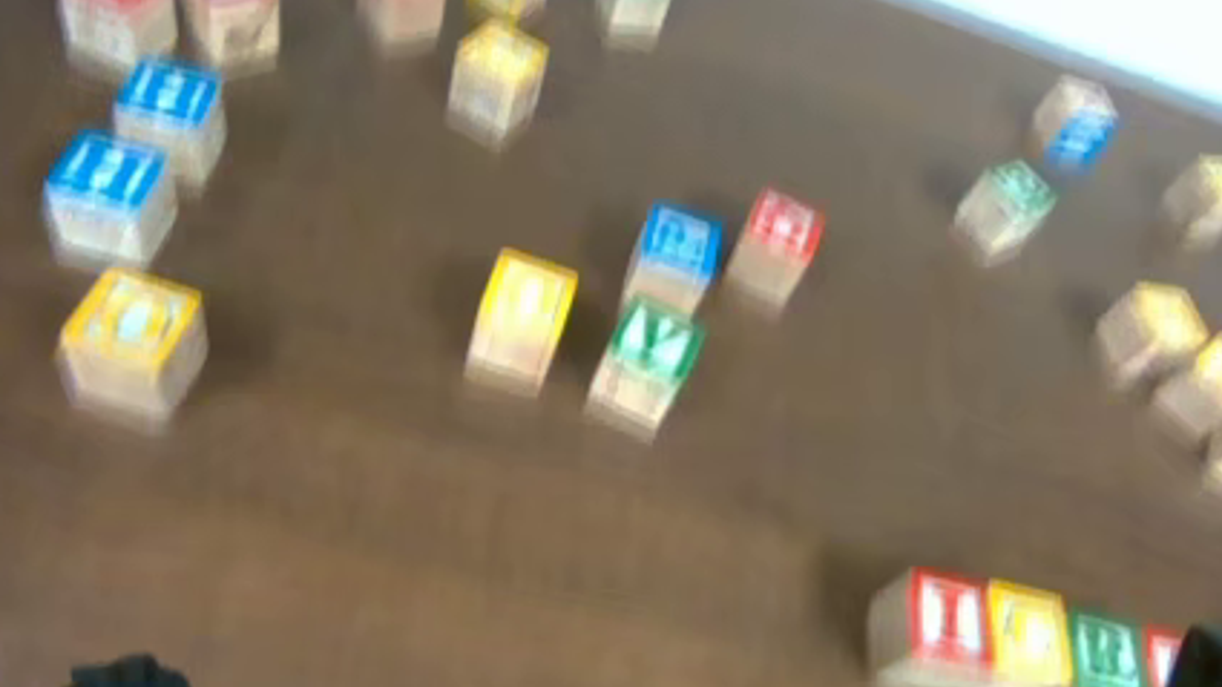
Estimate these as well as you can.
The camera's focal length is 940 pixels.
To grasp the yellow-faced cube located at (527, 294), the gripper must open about 0.03 meters.
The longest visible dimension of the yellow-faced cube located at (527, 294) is 0.05 meters.
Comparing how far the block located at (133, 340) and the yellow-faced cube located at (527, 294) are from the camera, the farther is the yellow-faced cube.
